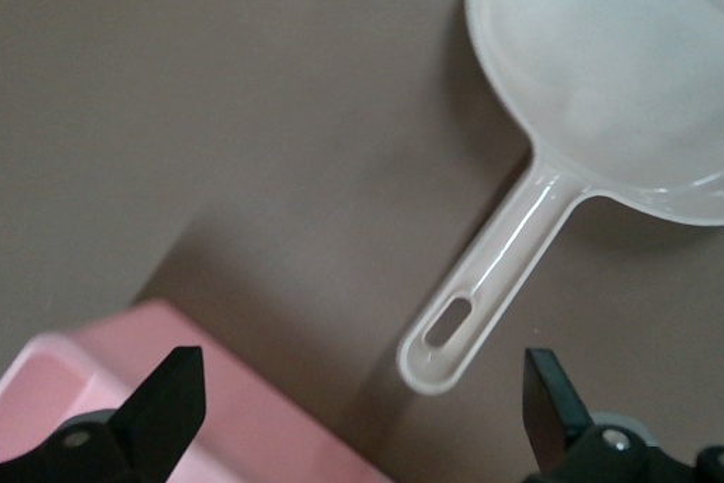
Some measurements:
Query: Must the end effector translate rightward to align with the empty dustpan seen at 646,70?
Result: yes
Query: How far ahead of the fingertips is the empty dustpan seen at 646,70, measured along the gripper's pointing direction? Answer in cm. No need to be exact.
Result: about 17 centimeters
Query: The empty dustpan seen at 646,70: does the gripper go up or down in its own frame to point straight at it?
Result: up
